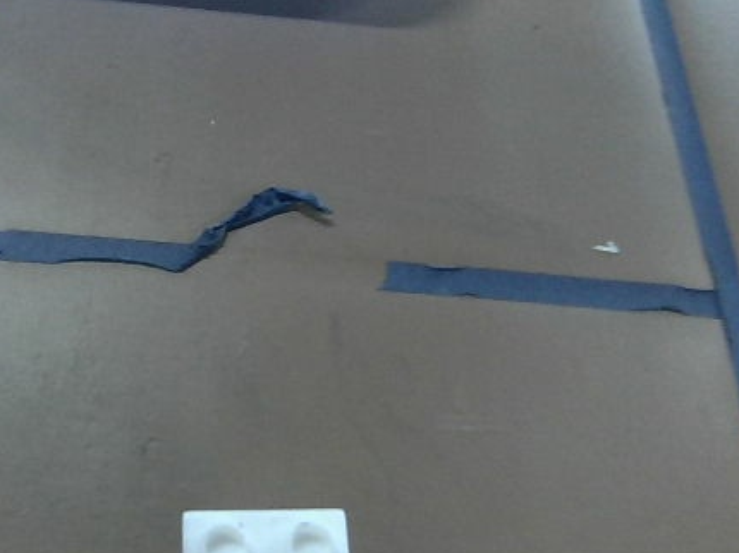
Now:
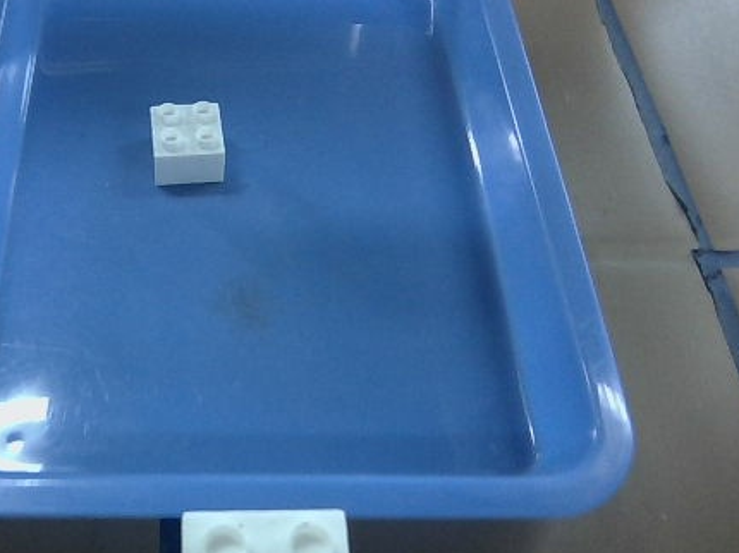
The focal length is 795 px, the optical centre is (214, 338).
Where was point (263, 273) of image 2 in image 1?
out of view
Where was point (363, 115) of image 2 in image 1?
out of view
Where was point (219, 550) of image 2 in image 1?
moved
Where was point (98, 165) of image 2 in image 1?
out of view
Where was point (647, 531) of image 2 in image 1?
[483, 6]
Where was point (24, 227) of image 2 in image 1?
out of view
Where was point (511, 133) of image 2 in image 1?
out of view
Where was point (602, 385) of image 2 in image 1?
out of view
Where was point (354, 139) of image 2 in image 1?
out of view
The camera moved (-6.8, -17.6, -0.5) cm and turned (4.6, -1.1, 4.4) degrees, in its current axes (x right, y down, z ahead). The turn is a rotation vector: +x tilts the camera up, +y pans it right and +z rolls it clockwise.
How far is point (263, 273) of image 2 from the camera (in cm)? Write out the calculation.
Match in image 1: out of view, so can't triangulate
Estimated depth ≈ 35.1 cm
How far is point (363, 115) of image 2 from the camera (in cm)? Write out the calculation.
Match in image 1: out of view, so can't triangulate
Estimated depth ≈ 40.2 cm
